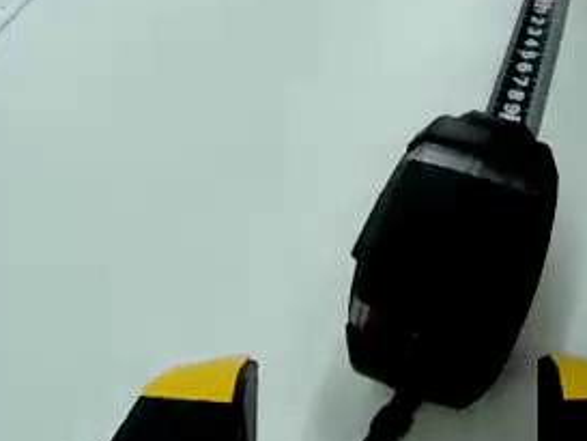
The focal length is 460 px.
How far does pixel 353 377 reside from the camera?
16.7cm

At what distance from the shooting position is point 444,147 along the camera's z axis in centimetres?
10.2

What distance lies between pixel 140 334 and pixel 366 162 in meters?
0.13

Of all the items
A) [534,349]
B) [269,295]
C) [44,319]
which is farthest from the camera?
[44,319]

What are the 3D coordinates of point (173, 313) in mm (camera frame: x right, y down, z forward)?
(-55, 42, 196)

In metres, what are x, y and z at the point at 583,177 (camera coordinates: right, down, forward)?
(0.131, -0.017, 0.176)

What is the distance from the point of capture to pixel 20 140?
276mm

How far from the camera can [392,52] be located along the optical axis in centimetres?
23.4

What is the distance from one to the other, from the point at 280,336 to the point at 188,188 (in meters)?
0.09

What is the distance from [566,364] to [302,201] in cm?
13.7

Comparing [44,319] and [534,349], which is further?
[44,319]

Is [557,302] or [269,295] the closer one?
[557,302]

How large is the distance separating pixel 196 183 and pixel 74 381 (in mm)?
118

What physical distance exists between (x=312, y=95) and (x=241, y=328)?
0.403 ft

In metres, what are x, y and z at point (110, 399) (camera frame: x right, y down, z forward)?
(-0.087, 0.082, 0.185)

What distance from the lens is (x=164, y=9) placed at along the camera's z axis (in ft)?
0.99

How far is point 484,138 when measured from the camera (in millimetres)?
102

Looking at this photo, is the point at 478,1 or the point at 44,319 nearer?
the point at 44,319

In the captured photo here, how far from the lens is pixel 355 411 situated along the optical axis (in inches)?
6.34

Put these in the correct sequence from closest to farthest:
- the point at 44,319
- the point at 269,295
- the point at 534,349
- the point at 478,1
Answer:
1. the point at 534,349
2. the point at 269,295
3. the point at 44,319
4. the point at 478,1

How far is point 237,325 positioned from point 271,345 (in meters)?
0.02

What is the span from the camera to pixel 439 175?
0.10 meters

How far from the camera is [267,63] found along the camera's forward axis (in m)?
0.25
